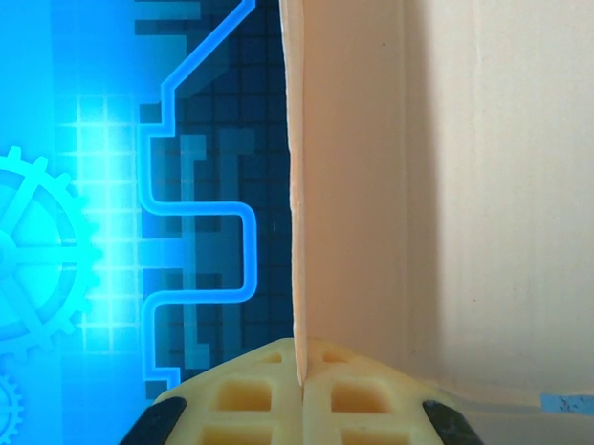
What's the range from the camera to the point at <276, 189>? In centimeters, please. I'd say 48.8 cm.
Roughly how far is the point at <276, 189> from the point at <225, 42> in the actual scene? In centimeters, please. Straight line: 20.4 cm.
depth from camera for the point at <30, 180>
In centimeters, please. About 48.3 cm.
